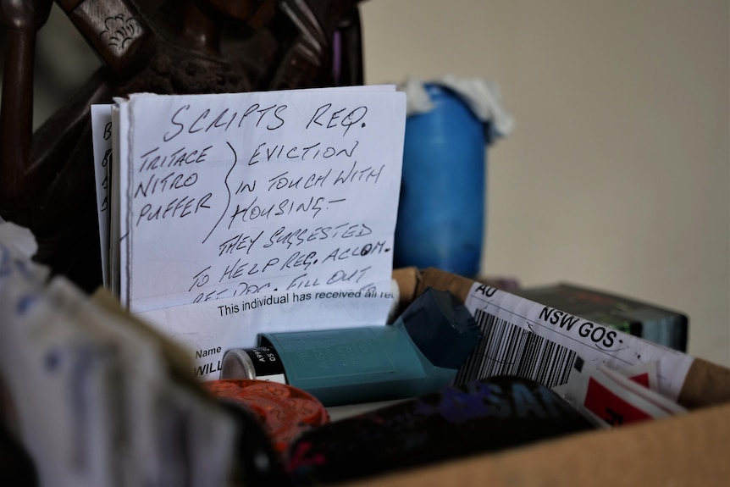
open gripper how much for the blue inhaler cap? A rough figure will do. Reply in plain English.
In reality, the blue inhaler cap is 1 inch wide.

Kindly provide the distance between the white cloth at column 467, row 93 and the handwritten note at column 258, row 193. A rough figure will do. Reply in plain English.
In the real scene, the white cloth at column 467, row 93 and the handwritten note at column 258, row 193 are separated by 8 inches, point to point.

In the actual world, the blue plastic container at column 442, row 187 is how far from the blue inhaler cap at column 441, row 328? A rough figure will do. Reply in plain English.
The segment joining the blue plastic container at column 442, row 187 and the blue inhaler cap at column 441, row 328 has a length of 7 inches.

What's the actual width across the handwritten note at column 258, row 193? A rough figure will do. Reply in plain English.
The span of the handwritten note at column 258, row 193 from edge to edge is 4 inches.

